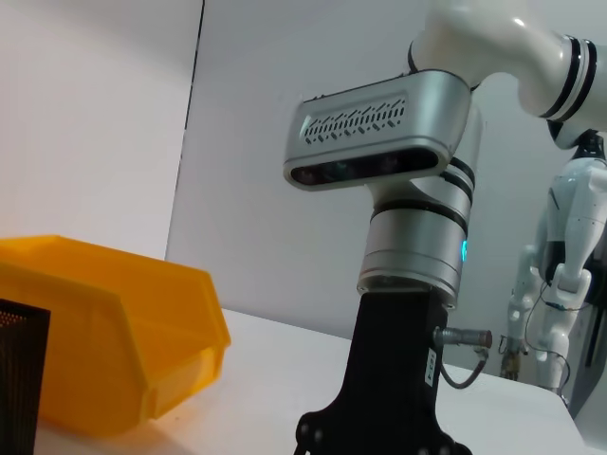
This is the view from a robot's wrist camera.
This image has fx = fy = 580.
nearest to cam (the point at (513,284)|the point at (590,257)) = point at (590,257)
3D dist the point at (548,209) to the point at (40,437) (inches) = 71.8
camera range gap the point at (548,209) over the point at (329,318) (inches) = 42.1
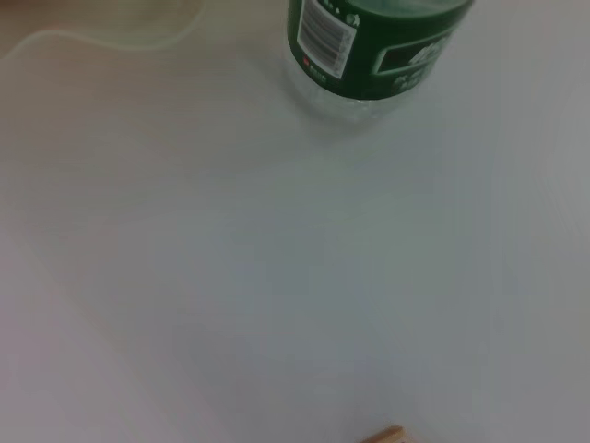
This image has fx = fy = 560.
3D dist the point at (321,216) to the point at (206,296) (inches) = 2.2
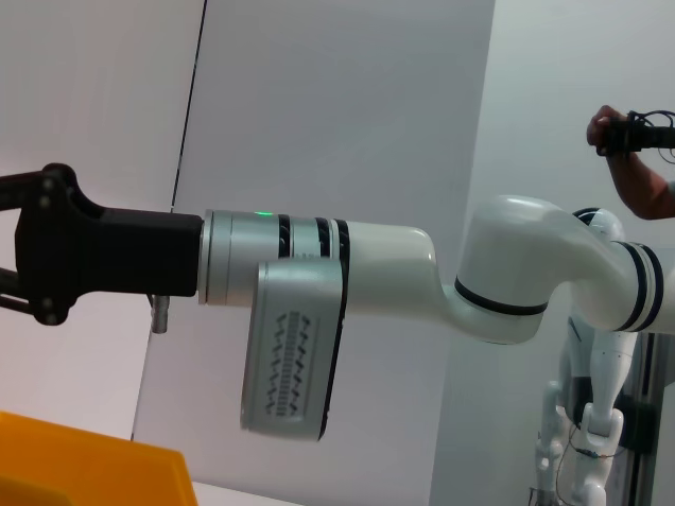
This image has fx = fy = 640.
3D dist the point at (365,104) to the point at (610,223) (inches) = 53.1
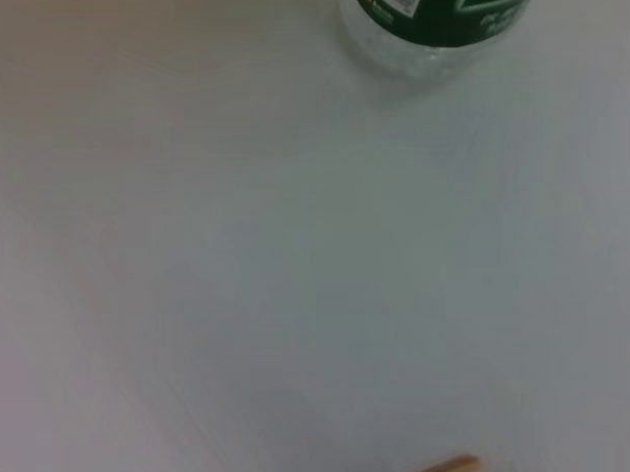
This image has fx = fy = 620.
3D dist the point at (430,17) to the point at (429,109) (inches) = 1.8
